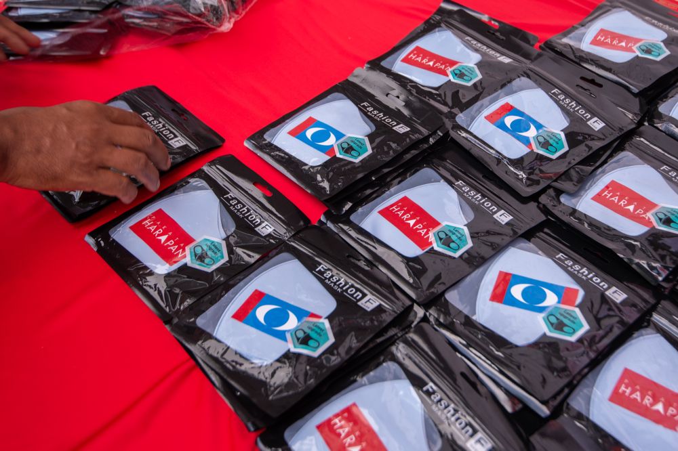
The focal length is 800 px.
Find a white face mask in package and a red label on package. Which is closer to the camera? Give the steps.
White face mask in package: at (267, 309), depth: about 66.0 cm
Red label on package: at (626, 202), depth: about 72.7 cm
Compare the depths: 66.0 < 72.7
Answer: white face mask in package
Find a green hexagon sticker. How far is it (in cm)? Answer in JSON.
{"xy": [564, 323], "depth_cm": 65.1}
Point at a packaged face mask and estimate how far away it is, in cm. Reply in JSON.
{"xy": [289, 322], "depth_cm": 64.9}
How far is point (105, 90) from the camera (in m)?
0.86
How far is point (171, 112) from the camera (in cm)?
82.1
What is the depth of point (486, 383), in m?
0.63
